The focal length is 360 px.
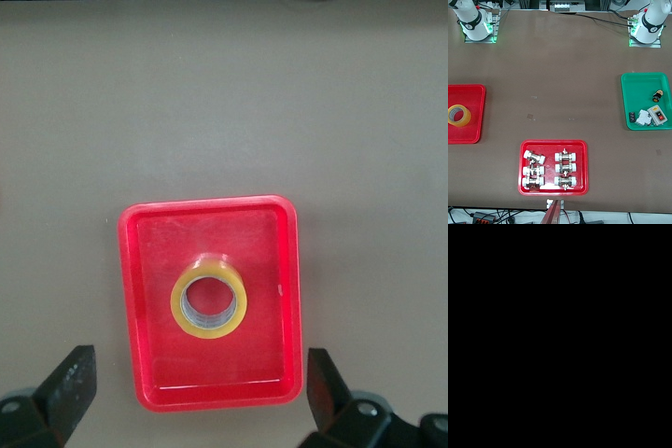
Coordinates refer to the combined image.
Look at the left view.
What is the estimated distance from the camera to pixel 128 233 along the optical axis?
540 millimetres

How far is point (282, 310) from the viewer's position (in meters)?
0.578

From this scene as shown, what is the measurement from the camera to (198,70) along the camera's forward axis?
0.535 meters

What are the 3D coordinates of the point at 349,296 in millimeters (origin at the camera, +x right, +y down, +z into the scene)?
(202, 117, 578)

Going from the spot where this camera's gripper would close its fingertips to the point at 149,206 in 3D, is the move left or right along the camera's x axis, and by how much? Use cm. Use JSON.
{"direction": "left", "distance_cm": 10.1}

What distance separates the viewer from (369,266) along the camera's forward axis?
0.571 meters

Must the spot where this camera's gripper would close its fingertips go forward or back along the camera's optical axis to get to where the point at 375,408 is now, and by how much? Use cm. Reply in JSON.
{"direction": "back", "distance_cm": 6.0}

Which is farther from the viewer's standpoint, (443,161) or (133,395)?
(133,395)

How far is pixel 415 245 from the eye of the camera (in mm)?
567

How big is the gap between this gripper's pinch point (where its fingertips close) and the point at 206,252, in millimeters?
405

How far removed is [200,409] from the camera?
56.9 cm

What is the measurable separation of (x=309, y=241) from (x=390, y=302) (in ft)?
0.554

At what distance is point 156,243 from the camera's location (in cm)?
56.6

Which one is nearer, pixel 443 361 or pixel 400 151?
pixel 400 151

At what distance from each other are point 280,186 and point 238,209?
0.241 feet

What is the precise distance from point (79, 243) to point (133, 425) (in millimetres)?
319

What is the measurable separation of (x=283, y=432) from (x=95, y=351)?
34.4cm

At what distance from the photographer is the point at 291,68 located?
1.754 ft

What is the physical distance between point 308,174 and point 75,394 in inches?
18.95

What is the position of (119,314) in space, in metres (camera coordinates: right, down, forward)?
(-0.169, 0.146, 0.582)

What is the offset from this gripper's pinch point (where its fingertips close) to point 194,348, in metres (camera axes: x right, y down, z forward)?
(-0.039, 0.143, 0.425)

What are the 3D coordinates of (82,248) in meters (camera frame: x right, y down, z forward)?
(-0.222, 0.039, 0.568)

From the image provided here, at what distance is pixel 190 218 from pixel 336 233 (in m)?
0.229

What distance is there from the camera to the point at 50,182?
55.6 centimetres
